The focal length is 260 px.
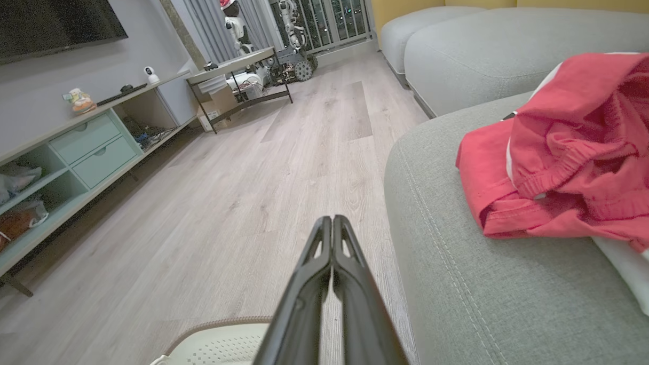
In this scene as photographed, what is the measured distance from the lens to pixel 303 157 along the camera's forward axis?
135.8 centimetres

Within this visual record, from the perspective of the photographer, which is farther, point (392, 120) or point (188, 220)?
point (392, 120)

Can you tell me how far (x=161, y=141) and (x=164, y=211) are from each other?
73.8 centimetres

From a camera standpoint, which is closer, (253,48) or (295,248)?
(295,248)

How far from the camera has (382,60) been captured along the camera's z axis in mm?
2646

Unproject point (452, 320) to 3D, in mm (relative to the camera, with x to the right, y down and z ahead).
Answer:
(113, 122, 231)

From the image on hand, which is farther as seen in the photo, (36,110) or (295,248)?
(36,110)

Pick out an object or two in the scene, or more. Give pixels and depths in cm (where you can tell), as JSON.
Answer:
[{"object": "seat", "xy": [469, 288], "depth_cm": 23.5}, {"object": "metal-legged table", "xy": [250, 59]}, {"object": "low cabinet", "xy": [70, 160], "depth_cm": 132.6}]

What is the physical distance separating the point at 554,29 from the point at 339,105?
128.8 cm

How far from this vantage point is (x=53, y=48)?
5.025ft

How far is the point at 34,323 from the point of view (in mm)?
926

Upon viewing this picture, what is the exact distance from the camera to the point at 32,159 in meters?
1.291

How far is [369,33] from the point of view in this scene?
337.1 cm

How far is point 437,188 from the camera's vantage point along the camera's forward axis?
13.41 inches

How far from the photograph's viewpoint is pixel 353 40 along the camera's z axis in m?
3.462

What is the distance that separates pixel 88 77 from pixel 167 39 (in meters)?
1.034

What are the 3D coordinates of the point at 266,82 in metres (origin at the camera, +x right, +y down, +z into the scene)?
(-0.714, -1.222, 3.283)

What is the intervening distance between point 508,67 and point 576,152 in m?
0.557
